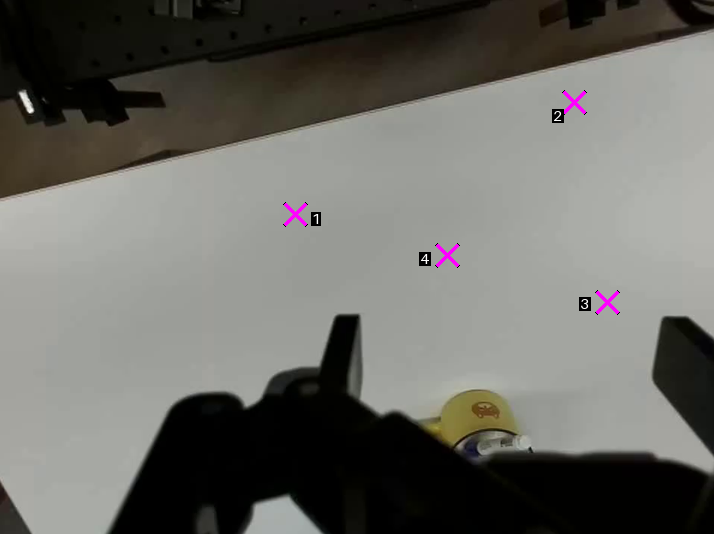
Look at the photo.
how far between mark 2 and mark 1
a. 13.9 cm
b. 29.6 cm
b
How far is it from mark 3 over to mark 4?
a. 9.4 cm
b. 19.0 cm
b
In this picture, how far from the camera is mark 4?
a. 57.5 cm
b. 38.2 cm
a
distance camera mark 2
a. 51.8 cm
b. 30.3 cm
a
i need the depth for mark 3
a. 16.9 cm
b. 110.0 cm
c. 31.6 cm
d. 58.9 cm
d
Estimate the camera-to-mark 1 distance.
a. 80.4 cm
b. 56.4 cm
b
